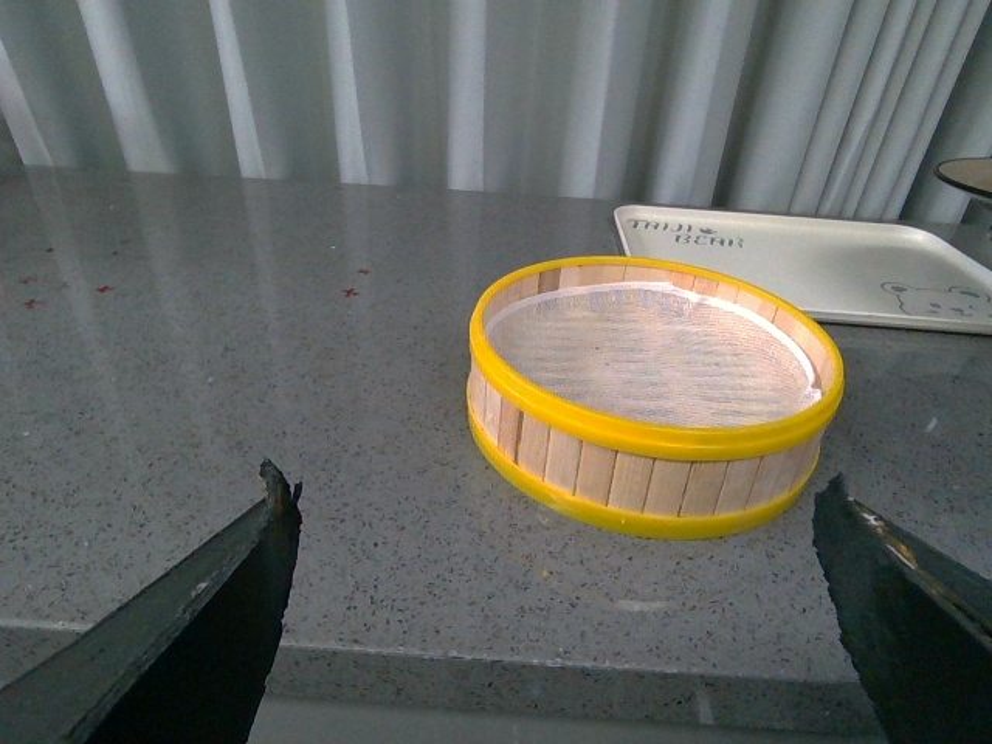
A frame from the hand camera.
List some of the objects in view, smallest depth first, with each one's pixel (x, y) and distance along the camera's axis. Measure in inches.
round yellow wooden container: [599, 468]; 11.8 in
white rectangular tray: [631, 245]; 27.0 in

